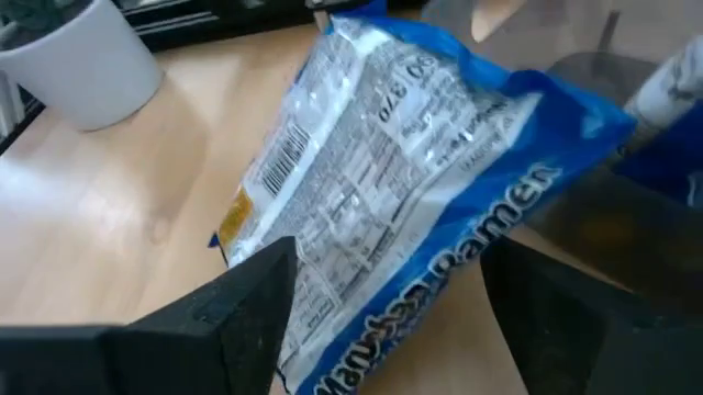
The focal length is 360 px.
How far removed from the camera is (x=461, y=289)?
0.14 metres

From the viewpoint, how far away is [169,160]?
0.805 feet

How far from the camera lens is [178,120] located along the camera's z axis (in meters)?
0.27

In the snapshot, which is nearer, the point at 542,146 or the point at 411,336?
the point at 542,146

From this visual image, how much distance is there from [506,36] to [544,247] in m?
0.15

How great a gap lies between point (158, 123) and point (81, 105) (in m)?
0.07

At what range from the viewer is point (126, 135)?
0.921ft

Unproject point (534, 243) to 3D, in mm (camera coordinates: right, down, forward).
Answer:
(76, 18, 145)

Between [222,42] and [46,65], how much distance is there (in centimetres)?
13.5

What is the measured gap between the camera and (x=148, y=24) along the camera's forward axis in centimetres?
34.5

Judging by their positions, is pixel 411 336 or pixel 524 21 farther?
pixel 524 21

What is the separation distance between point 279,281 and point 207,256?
118 millimetres

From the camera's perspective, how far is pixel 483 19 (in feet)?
0.81

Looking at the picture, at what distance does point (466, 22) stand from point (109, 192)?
0.903ft

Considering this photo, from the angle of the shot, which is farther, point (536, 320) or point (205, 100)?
point (205, 100)

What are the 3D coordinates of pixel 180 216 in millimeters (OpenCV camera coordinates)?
(-100, 11, 211)

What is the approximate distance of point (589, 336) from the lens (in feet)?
0.21

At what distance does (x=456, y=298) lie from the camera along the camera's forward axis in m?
0.14

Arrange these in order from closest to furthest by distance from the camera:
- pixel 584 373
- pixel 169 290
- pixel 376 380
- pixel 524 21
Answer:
pixel 584 373 < pixel 376 380 < pixel 169 290 < pixel 524 21

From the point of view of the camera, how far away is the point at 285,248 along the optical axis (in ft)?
0.31

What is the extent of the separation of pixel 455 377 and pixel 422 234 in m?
0.07

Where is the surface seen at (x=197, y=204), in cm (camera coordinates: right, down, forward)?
(-9.1, 0.4, 21.3)

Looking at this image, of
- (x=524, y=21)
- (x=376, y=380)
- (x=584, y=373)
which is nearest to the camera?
(x=584, y=373)
